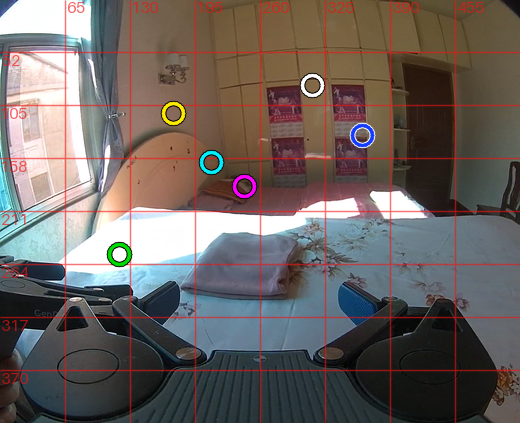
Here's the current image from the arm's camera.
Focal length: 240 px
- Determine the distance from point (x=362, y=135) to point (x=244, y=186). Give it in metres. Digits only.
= 1.47
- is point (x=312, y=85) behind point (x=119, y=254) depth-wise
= Yes.
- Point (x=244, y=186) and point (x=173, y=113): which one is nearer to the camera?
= point (x=173, y=113)
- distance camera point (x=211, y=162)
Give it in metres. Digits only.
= 2.43
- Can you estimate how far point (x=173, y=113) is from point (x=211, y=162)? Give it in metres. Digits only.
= 0.75
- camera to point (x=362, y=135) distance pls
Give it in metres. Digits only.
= 2.45
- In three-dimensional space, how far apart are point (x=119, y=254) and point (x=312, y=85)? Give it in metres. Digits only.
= 2.52
